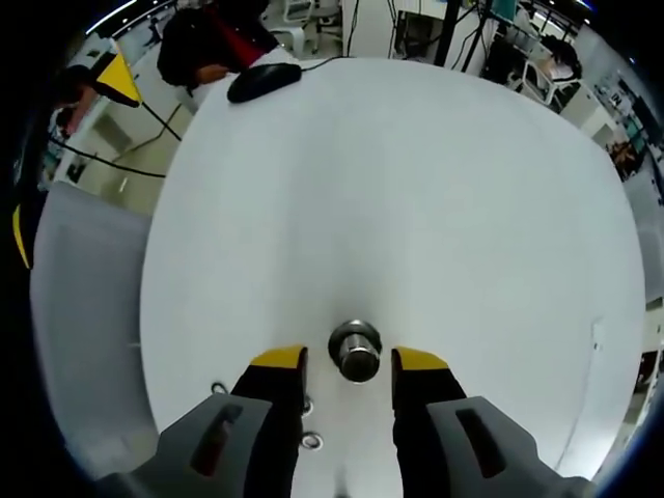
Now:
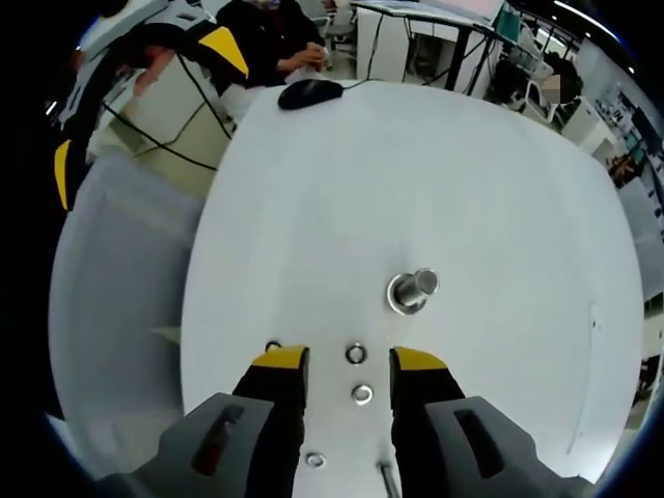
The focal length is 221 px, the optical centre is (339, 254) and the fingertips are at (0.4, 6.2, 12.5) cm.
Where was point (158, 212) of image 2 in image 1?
[109, 232]
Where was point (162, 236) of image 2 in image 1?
[116, 254]
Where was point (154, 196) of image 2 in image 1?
[103, 218]
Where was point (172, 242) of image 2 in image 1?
[127, 259]
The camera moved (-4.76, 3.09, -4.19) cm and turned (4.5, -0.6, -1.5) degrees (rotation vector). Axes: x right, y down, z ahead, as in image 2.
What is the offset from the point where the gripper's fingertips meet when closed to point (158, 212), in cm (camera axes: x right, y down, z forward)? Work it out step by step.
In image 1: (109, 232)
Lens distortion: too large to triangulate
Depth by eye: about 19.0 cm
Right of the camera: about -21.2 cm
Down from the camera: about -4.9 cm
From the fingertips = (right, down, depth) - fingertips = (-21.2, -4.9, 19.0) - (0.4, 6.2, 12.5) = (-21.6, -11.1, 6.5) cm
Between the fingers? no
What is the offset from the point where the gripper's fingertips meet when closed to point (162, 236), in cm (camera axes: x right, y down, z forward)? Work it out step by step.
In image 1: (116, 254)
Lens distortion: too large to triangulate
Depth by eye: about 19.8 cm
Right of the camera: about -20.9 cm
Down from the camera: about -2.2 cm
From the fingertips = (right, down, depth) - fingertips = (-20.9, -2.2, 19.8) - (0.4, 6.2, 12.5) = (-21.3, -8.4, 7.3) cm
Between the fingers? no
